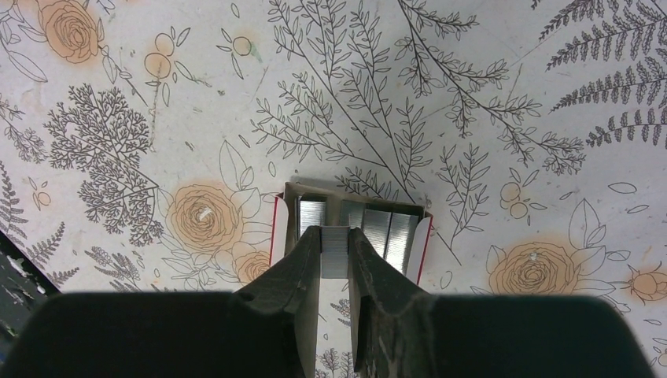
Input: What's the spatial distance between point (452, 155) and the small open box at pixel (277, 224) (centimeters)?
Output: 9.2 cm.
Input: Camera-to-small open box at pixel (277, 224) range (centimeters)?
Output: 17.3 cm.
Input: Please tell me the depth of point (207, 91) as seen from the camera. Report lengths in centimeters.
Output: 15.8 cm.
